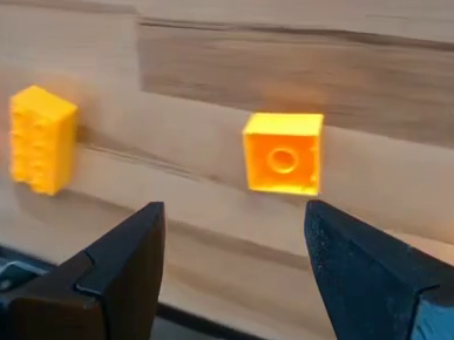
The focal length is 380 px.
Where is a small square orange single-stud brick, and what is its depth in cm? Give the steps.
Location: (284, 153)
Edge pixels: (280, 192), (283, 113)
Apparent size = √((283 - 280)² + (192 - 113)²) = 79 px
Actual size ≈ 3.7 cm
Distance = focal length × actual size / apparent size = 380 × 3.7 / 79 = 17.8 cm
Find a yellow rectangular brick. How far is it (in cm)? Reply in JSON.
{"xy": [41, 138], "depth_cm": 22.3}
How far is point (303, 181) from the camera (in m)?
0.172
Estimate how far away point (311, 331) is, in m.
0.261
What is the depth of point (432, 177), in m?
0.176
